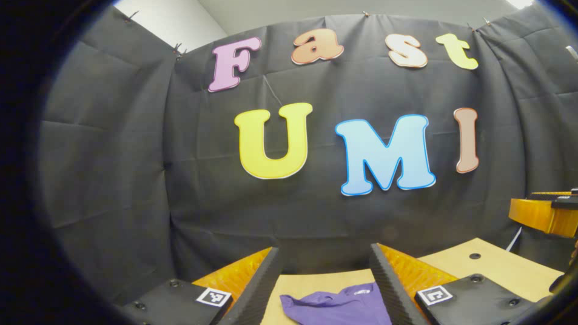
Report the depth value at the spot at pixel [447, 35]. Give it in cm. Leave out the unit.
59.3
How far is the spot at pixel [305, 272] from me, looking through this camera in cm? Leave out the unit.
72.7
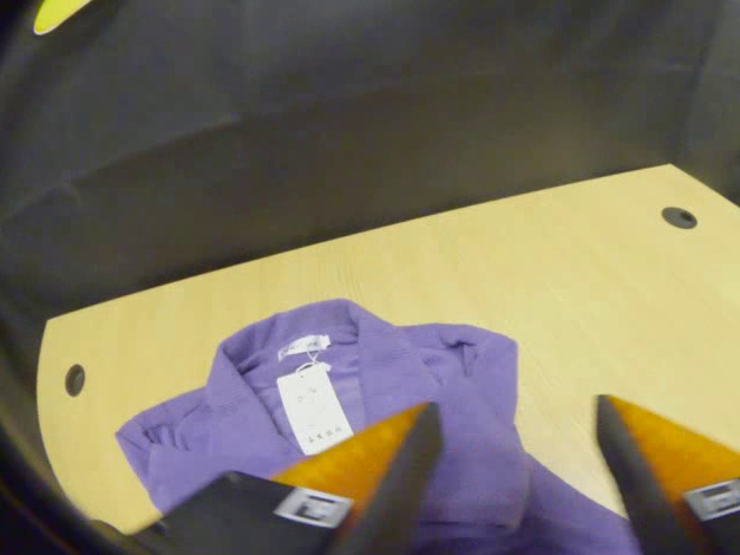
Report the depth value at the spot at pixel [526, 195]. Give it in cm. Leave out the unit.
47.3
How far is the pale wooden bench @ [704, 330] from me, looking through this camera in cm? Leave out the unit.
25.0
